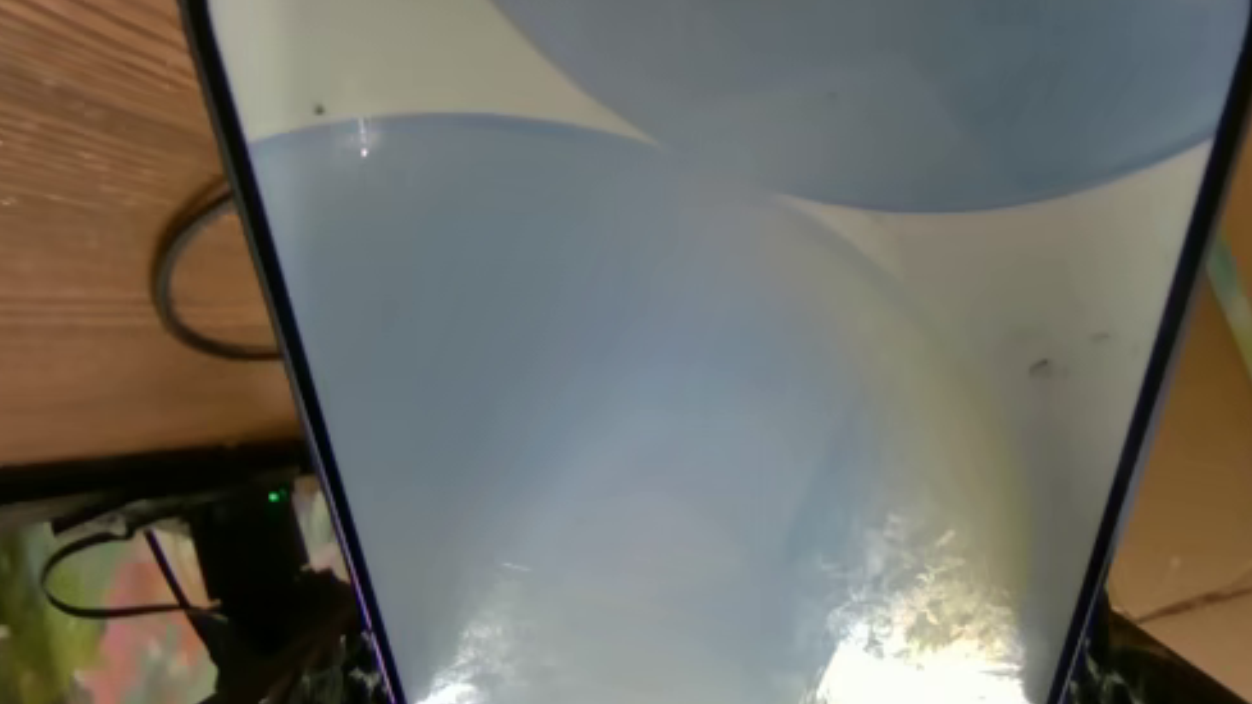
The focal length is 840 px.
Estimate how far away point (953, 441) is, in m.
0.074
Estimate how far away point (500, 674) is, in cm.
8.8
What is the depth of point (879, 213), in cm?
6.4
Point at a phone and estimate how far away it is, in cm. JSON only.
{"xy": [730, 170], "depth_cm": 6.3}
